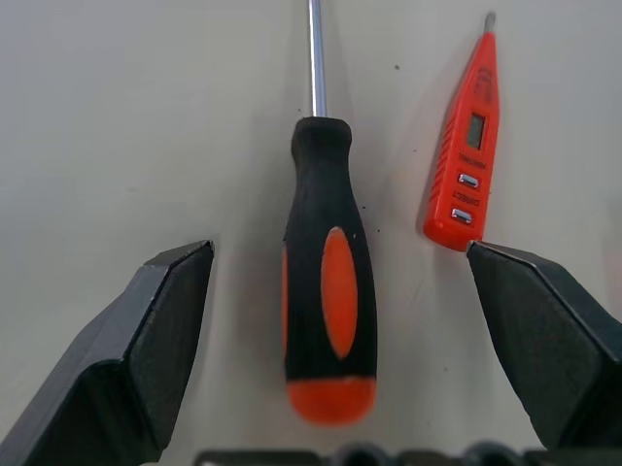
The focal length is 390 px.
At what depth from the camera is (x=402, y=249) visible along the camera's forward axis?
0.114m

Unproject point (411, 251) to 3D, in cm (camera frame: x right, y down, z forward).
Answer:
(3.0, 0.6, 11.5)

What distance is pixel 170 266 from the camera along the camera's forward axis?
75mm

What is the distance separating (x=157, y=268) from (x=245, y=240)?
0.107 feet

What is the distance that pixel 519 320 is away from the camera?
7.8 cm

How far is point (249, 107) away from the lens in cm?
11.7

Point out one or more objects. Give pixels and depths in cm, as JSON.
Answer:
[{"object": "black-and-orange screwdriver", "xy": [328, 301], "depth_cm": 8.6}, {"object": "tester screwdriver", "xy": [463, 164], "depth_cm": 11.7}]

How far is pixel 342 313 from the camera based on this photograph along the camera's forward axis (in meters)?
0.086

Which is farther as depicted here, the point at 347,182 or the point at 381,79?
the point at 381,79

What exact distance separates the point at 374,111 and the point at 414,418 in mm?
94

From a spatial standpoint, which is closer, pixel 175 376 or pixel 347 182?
pixel 175 376

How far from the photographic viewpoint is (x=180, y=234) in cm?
10.1

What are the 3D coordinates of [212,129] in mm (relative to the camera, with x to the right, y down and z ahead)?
(-29, -31, 112)

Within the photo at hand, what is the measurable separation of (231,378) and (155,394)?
0.029m

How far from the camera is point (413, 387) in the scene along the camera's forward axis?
99 mm

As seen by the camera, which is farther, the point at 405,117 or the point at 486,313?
the point at 405,117

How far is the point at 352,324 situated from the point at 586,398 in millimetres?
44

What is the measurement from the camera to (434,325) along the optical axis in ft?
0.352
